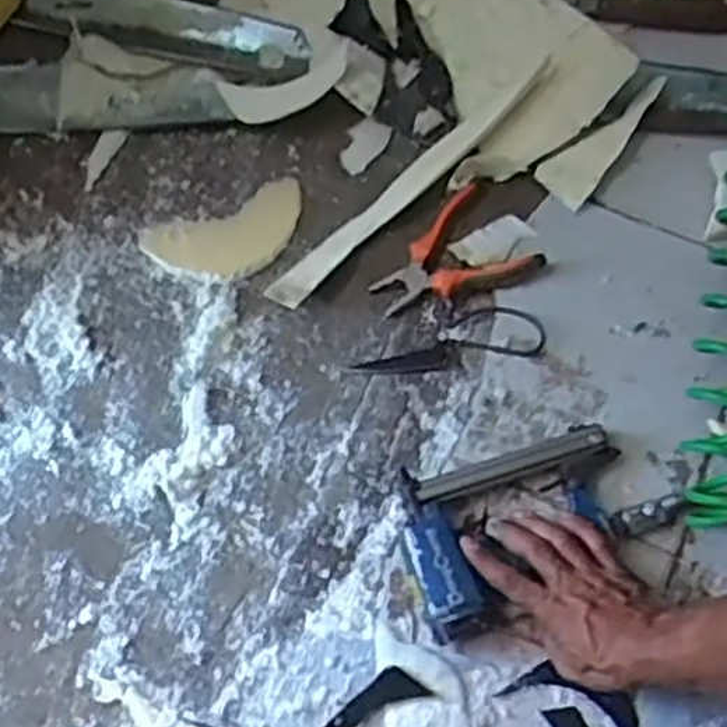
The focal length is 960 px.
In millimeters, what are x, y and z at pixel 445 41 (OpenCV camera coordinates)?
(85, -334, 994)

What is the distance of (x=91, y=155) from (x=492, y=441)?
1.557ft

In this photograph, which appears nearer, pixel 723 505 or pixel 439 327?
pixel 723 505

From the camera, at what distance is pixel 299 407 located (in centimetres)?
87.0

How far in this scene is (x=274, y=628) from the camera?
2.627ft

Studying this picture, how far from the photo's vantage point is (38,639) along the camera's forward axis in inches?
30.62

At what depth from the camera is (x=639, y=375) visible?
2.944ft

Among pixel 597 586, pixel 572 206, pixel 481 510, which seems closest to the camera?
pixel 597 586

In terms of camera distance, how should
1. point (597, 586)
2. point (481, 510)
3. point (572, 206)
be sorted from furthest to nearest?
point (572, 206), point (481, 510), point (597, 586)

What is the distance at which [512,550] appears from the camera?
2.613ft

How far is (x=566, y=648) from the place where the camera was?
0.743 meters

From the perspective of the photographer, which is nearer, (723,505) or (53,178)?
(723,505)

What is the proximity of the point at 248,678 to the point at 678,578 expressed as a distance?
0.373 metres

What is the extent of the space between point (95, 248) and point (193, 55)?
0.726 feet

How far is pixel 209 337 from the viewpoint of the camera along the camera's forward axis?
0.869 meters

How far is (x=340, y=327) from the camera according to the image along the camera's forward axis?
0.901 m

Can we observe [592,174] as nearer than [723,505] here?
No

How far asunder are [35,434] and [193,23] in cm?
44.2

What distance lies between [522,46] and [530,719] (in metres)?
0.633

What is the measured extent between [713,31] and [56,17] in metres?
0.727

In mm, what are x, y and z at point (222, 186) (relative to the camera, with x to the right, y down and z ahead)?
(-138, -173, 933)

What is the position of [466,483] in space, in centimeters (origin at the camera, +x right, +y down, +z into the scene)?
(8.6, 10.0, 81.3)

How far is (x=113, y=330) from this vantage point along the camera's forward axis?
34.56 inches
